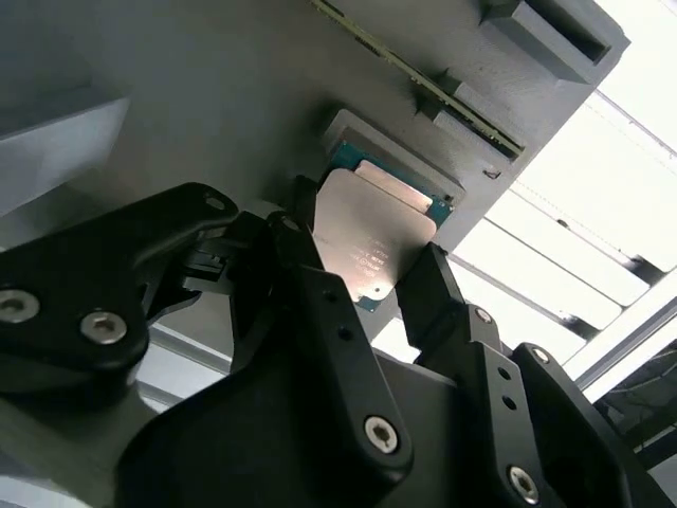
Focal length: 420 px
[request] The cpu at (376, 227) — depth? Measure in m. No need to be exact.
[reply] 0.14 m
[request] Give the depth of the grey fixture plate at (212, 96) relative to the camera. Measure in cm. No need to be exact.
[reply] 15 cm
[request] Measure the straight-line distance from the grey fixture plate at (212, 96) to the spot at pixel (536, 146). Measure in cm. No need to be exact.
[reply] 12 cm
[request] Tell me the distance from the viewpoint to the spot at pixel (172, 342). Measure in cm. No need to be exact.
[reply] 22 cm
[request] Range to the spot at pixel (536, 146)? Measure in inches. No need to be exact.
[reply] 6 in
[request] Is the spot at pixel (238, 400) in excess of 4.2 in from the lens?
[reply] no
